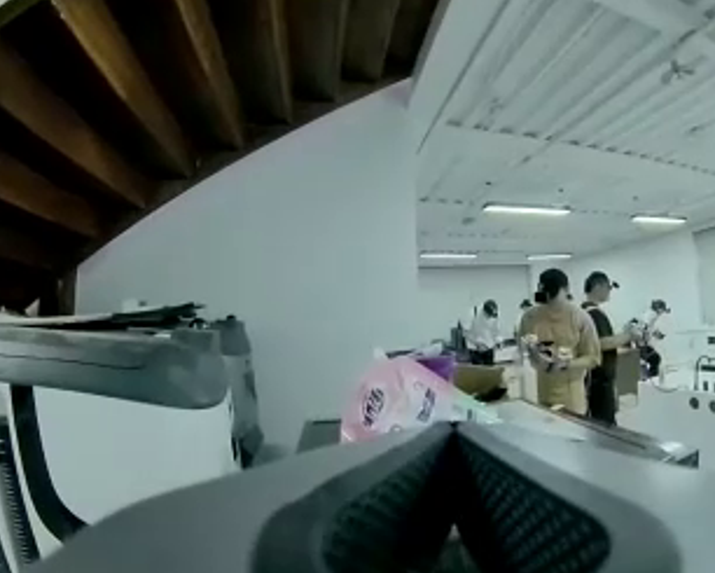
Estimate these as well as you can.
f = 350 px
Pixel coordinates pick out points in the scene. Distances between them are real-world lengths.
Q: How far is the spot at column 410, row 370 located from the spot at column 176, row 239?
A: About 147.9cm, straight-line.
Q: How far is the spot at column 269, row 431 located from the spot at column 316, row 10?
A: About 183.2cm, straight-line.
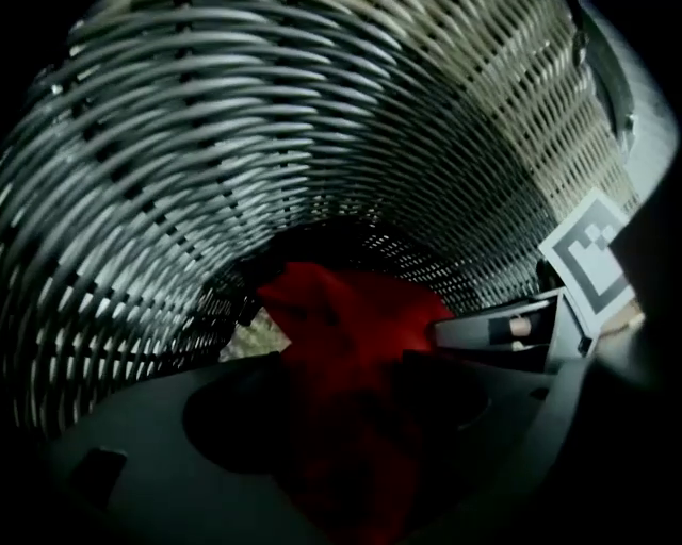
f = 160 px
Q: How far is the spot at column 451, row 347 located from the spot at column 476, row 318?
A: About 3.8cm, straight-line.
